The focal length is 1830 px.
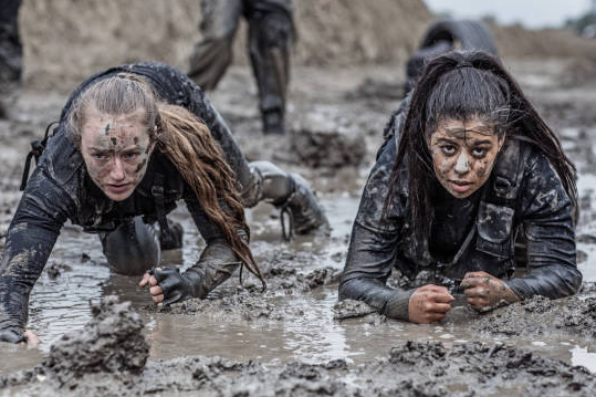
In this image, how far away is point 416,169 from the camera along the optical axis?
6.76 m

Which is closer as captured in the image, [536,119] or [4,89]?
[536,119]

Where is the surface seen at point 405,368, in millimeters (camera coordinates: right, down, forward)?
(326, 517, 5562)

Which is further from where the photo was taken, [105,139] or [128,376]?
[105,139]

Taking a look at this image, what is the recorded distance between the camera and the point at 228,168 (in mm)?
7389

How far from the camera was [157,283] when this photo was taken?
6932mm

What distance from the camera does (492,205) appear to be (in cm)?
683

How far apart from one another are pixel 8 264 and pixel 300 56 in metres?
31.7

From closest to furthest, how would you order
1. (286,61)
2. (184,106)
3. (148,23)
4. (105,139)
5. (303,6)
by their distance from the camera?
(105,139) < (184,106) < (286,61) < (148,23) < (303,6)

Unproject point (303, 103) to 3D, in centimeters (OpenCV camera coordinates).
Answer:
(8, -131, 2528)

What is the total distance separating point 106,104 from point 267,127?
9.73 meters

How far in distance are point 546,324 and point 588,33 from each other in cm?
6310

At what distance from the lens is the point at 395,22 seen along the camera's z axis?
45690 millimetres

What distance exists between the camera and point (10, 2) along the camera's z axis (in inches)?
627

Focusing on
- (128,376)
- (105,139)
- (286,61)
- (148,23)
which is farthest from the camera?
(148,23)

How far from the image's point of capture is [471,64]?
6.76 meters

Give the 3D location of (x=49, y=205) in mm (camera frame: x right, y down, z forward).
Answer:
(-883, 24, 6495)

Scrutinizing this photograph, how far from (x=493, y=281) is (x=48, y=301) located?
1889mm

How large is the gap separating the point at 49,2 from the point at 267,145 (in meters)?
14.8

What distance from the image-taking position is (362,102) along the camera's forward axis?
85.8 ft

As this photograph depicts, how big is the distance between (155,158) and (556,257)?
5.14 feet

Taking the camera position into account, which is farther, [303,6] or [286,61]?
[303,6]

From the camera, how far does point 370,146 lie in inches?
669
